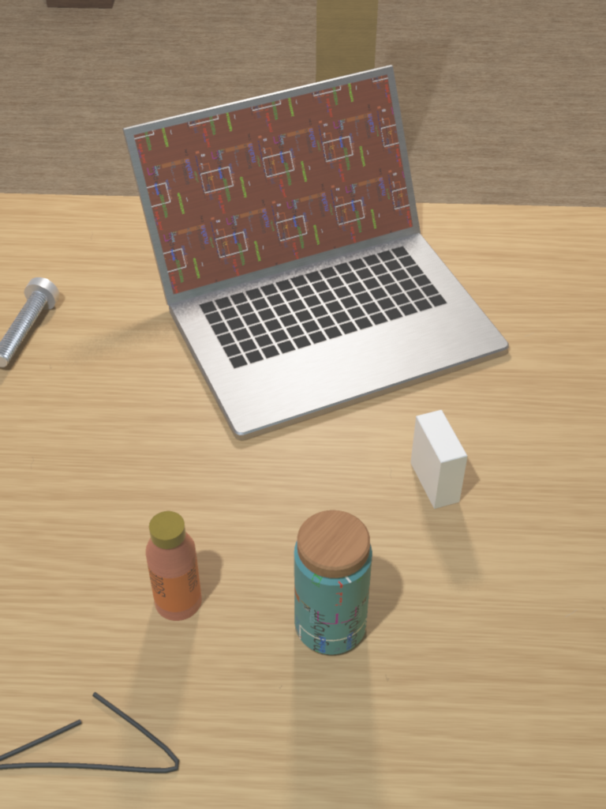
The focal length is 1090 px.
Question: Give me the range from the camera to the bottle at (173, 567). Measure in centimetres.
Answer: Maybe 92.6 cm.

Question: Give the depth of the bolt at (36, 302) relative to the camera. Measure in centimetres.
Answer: 123.4 cm, roughly.

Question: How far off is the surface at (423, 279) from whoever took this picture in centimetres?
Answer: Depth: 128.2 cm.

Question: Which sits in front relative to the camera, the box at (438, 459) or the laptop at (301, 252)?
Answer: The box is in front.

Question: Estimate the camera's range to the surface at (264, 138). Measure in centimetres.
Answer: 124.4 cm.

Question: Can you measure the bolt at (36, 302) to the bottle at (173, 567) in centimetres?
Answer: Roughly 44.3 cm in a straight line.

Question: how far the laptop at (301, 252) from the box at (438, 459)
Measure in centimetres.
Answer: 37.9 cm

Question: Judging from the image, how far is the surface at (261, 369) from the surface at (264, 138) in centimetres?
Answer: Best guess: 27.2 cm.

